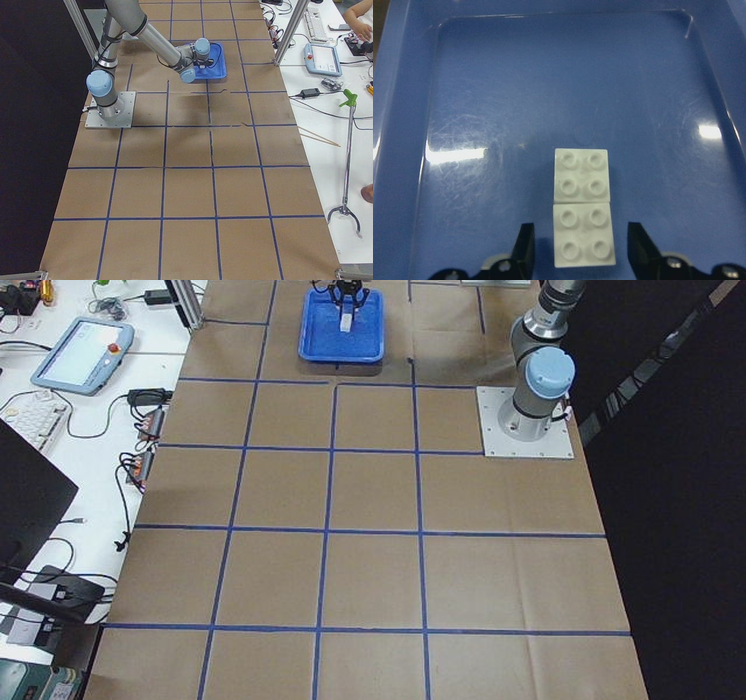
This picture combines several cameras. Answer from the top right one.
Measured at the fingertips, my distance to the blue tray near (489, 87) is 125 mm.
